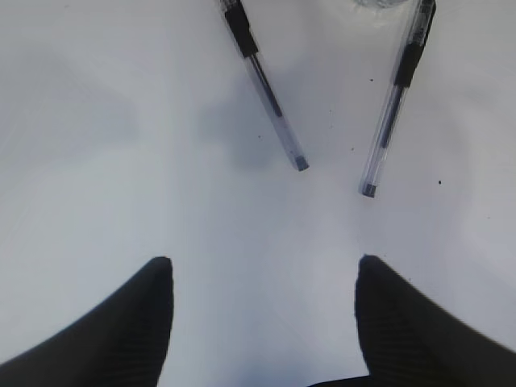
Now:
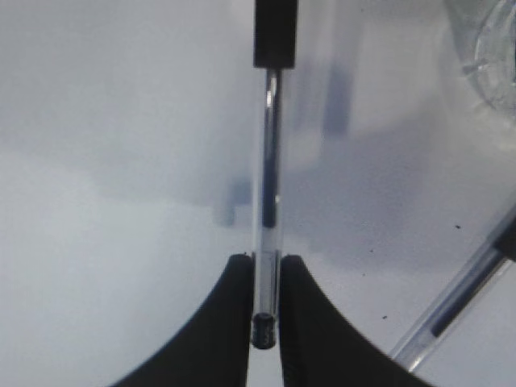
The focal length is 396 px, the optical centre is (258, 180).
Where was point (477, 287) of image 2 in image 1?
[395, 111]
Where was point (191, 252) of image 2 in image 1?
[229, 147]
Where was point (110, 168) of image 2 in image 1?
[164, 110]
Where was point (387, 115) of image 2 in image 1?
[309, 27]
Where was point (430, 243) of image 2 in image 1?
[360, 95]
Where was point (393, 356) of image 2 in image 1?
[366, 171]
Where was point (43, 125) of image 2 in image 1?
[116, 95]
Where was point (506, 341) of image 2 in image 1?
[424, 139]
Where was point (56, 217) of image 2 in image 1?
[142, 151]
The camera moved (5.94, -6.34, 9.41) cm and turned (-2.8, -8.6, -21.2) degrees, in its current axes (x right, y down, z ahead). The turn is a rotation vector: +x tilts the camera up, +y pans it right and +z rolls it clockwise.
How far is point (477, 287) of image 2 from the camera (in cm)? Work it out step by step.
Same point in image 1: (395, 111)
Lens distortion: small
With the camera's turn undone = (395, 111) rotated by (2.8, 8.6, 21.2) degrees = (487, 156)
Parallax in y = 156 - 287 = -131 px
Pixels from centre = 156 - 180 = -24 px
Depth = (focal length * move down - pixels from centre * move ahead) / parallax = (396 * (-6.34) - (-24) * 9.41) / (-131) = (-2510.64 - (-225.84)) / (-131) = -2284.8 / (-131) = 17.4 cm
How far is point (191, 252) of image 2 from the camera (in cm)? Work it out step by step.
Same point in image 1: (229, 147)
Lens distortion: small
With the camera's turn undone = (229, 147) rotated by (2.8, 8.6, 21.2) degrees = (305, 130)
Parallax in y = 130 - 252 = -122 px
Pixels from centre = 130 - 180 = -50 px
Depth = (focal length * move down - pixels from centre * move ahead) / parallax = (396 * (-6.34) - (-50) * 9.41) / (-122) = (-2510.64 - (-470.5)) / (-122) = -2040.14 / (-122) = 16.7 cm
